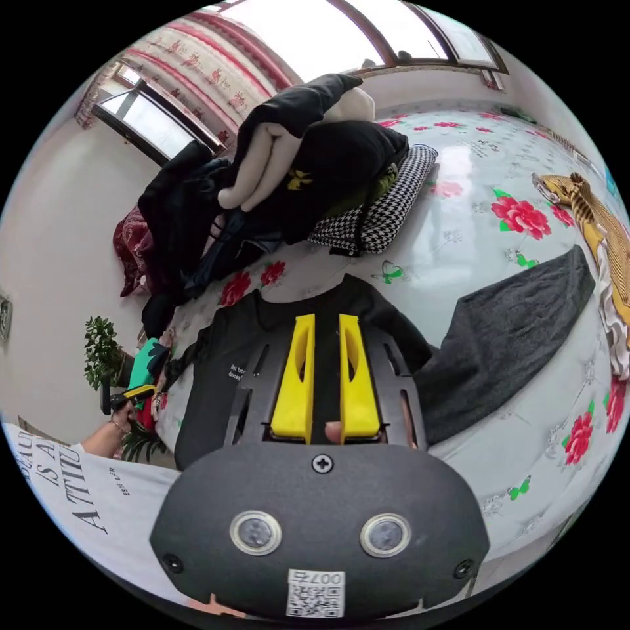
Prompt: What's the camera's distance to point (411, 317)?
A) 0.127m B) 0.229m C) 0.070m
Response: B

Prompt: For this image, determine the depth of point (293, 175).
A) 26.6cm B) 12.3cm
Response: A

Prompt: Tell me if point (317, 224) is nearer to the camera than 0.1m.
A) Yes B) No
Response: B

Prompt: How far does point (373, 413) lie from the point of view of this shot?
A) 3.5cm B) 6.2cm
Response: B

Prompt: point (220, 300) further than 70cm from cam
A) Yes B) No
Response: B

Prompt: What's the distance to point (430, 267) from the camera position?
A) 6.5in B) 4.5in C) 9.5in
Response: C

